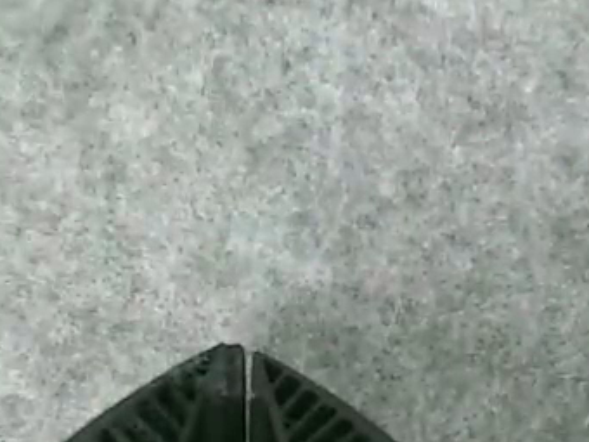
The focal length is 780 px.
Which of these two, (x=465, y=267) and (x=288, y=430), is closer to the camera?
(x=288, y=430)

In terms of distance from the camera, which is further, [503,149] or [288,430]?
[503,149]

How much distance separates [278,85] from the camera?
14.4cm

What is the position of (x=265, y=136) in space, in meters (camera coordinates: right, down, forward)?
(-0.005, -0.015, 0.143)

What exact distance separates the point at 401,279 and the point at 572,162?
3.7 centimetres

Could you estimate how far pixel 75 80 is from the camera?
145mm

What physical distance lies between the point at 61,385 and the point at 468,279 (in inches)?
2.93

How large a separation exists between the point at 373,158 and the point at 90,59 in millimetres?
55

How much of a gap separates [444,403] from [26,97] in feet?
0.31

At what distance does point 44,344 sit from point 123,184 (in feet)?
0.10

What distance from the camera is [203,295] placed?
0.14 metres

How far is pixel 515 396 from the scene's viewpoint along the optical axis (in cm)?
13.5

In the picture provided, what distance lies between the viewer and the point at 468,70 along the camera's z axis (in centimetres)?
14.3

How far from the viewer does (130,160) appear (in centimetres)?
14.3

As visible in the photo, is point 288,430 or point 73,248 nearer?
point 288,430

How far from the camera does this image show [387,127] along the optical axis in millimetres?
142

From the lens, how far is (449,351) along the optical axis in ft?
0.45

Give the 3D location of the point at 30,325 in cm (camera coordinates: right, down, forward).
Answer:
(-4.7, 1.9, 14.0)

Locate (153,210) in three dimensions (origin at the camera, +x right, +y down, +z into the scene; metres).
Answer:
(-0.026, -0.002, 0.142)

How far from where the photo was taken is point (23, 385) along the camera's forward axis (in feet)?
0.45

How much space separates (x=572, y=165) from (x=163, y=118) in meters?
0.07
